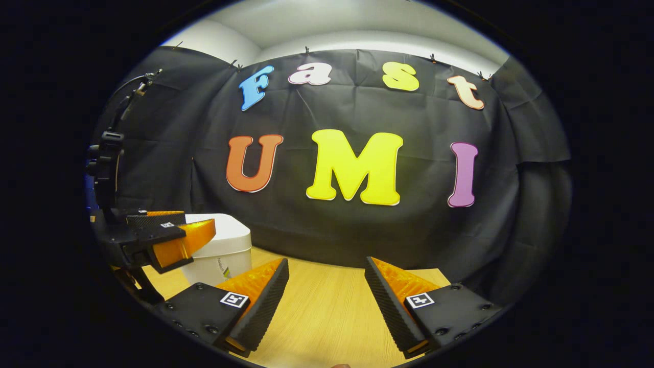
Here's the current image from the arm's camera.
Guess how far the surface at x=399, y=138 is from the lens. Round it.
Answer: about 56 centimetres
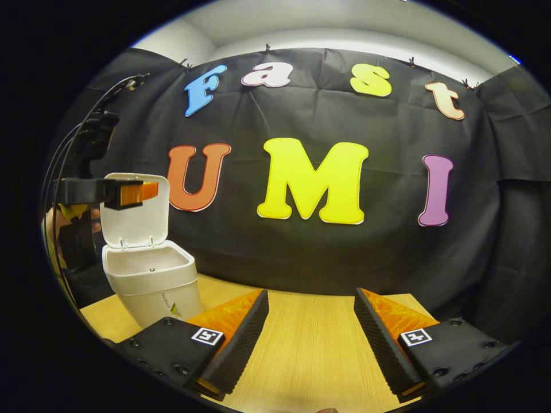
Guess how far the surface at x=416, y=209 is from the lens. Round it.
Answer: about 49 centimetres
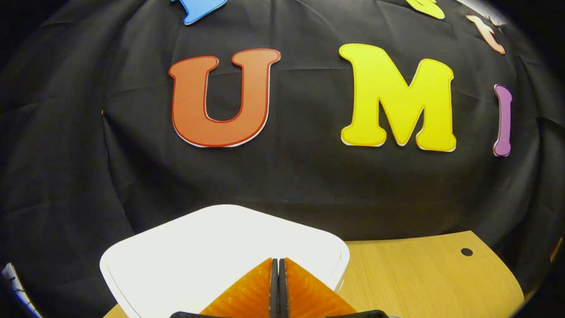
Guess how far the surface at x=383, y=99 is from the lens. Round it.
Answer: about 43 centimetres
